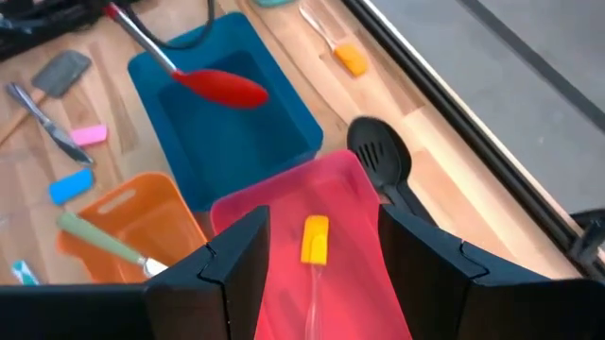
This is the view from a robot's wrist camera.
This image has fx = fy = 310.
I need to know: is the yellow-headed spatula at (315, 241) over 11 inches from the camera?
yes

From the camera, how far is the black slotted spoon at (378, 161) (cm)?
41.9 centimetres

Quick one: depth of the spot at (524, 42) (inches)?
59.9 inches

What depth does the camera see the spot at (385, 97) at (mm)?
469 millimetres

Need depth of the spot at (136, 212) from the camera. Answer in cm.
39.9 centimetres

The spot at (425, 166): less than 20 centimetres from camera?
no

